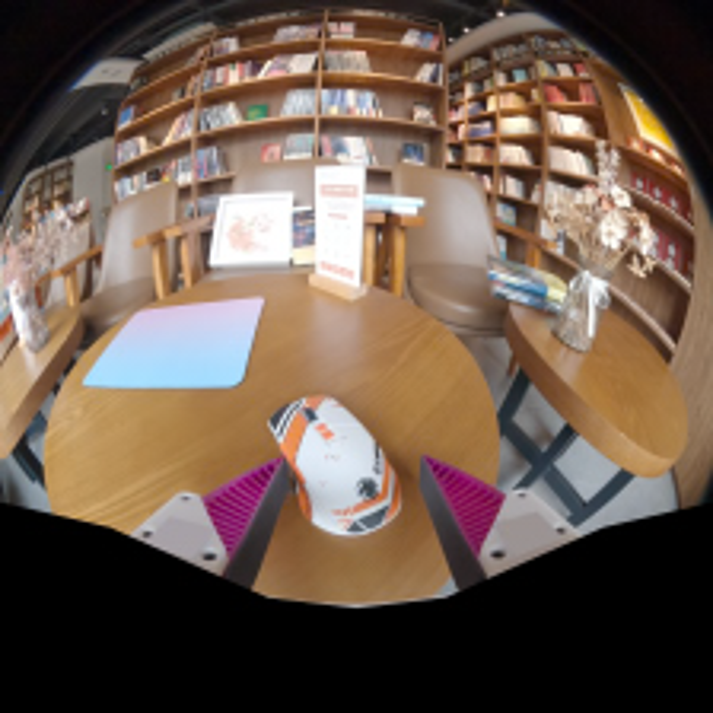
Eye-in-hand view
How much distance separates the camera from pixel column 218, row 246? Somewhere near 840 mm.
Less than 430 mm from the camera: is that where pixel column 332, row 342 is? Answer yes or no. Yes
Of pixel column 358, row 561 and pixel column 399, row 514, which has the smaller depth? Pixel column 358, row 561 is closer.
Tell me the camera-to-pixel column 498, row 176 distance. Looks like 2198 mm.
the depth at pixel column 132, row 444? Close to 189 mm.
